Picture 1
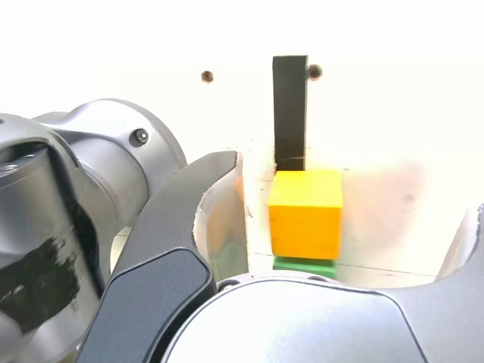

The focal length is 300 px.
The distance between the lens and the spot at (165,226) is 3 in.
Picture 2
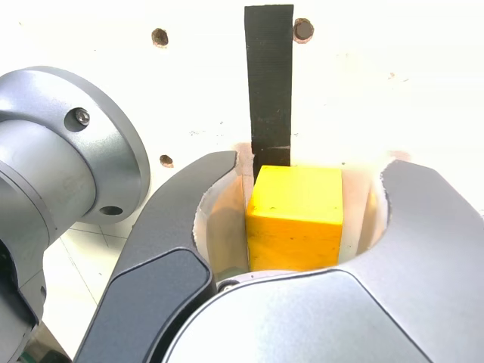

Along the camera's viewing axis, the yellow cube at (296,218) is 5 in out.
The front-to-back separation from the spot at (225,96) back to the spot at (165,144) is 1 in.
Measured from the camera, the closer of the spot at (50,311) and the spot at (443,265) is the spot at (443,265).
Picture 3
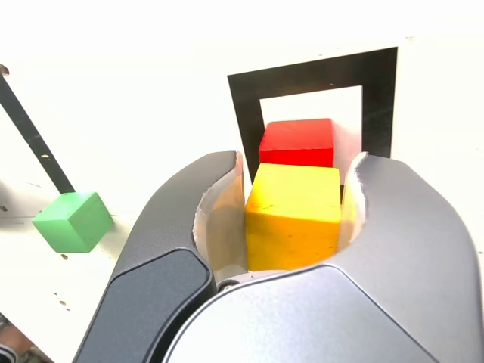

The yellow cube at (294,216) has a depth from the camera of 5 in.
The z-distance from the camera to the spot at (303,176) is 5 in.
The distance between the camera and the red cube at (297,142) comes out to 6 in.
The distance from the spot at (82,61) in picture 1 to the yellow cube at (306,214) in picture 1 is 7 in.
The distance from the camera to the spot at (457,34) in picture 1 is 6 in.
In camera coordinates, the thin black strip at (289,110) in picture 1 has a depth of 7 in.
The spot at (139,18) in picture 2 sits 5 in from the camera.
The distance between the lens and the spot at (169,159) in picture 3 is 9 in.
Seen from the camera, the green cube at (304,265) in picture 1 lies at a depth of 7 in.
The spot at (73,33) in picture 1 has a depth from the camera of 8 in.
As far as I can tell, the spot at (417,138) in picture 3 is 7 in from the camera.
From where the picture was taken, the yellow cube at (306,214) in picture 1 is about 7 in away.
